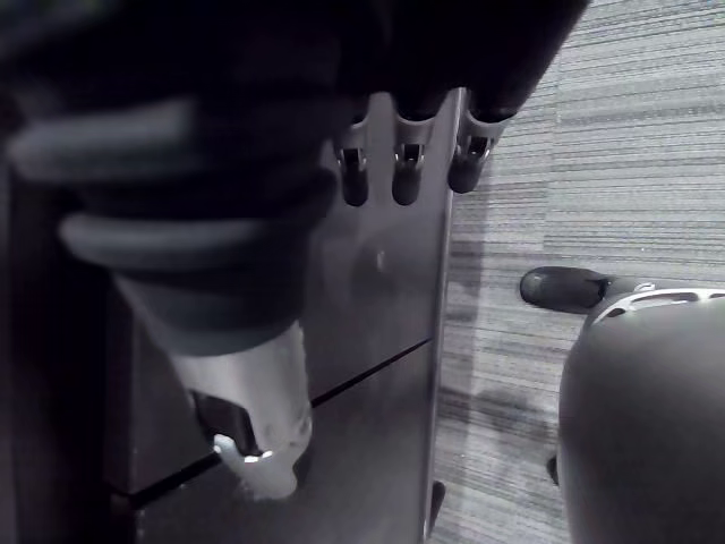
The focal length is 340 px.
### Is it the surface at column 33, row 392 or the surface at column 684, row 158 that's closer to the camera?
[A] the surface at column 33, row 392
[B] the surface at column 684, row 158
A

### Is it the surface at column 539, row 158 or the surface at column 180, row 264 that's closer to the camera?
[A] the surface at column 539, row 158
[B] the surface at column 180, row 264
B

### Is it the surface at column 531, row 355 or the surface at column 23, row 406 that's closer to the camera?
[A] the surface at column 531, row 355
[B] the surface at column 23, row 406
B

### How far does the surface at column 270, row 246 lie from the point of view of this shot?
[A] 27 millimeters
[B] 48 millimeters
B

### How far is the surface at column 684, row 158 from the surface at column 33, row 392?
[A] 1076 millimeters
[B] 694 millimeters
B

